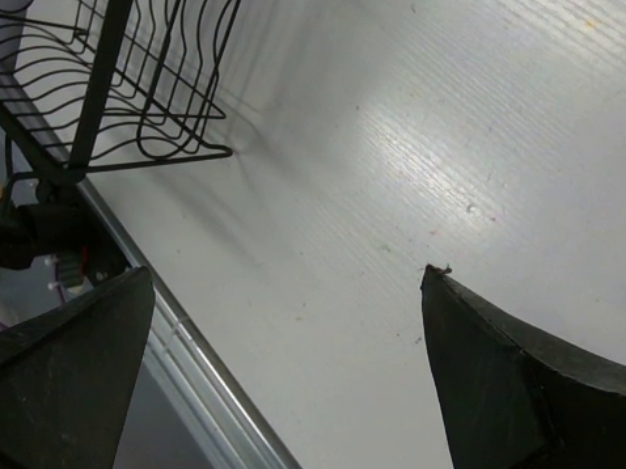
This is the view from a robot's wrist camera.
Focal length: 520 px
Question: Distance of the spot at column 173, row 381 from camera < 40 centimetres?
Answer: no

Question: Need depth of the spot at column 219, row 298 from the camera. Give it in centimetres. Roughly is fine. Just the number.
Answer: 50

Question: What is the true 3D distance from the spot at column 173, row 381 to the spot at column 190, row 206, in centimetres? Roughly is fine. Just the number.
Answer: 20

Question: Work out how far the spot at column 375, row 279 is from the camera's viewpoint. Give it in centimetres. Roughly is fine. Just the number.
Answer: 38

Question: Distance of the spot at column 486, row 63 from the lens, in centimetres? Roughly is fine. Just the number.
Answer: 31

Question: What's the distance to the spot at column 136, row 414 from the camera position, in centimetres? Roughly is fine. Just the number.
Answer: 62

